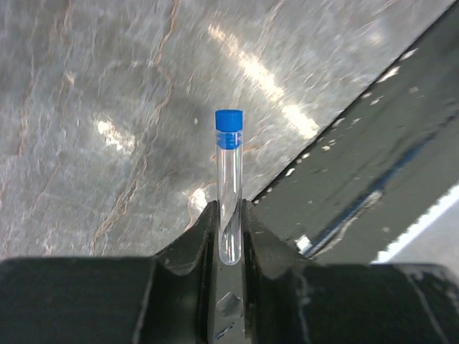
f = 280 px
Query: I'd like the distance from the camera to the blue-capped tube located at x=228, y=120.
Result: About 0.121 meters.
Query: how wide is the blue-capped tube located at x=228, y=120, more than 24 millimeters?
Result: No.
